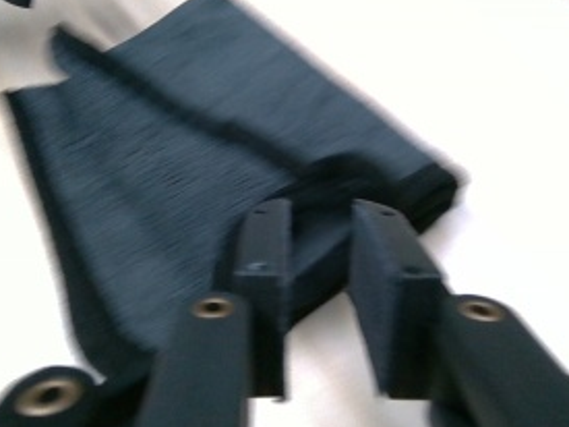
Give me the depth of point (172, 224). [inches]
6.8 inches

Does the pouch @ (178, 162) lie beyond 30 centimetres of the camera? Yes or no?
no

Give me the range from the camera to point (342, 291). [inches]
6.6 inches

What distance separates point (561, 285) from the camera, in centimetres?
16.1 centimetres

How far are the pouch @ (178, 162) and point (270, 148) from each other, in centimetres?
3.8 centimetres

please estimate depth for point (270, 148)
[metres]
0.185 metres

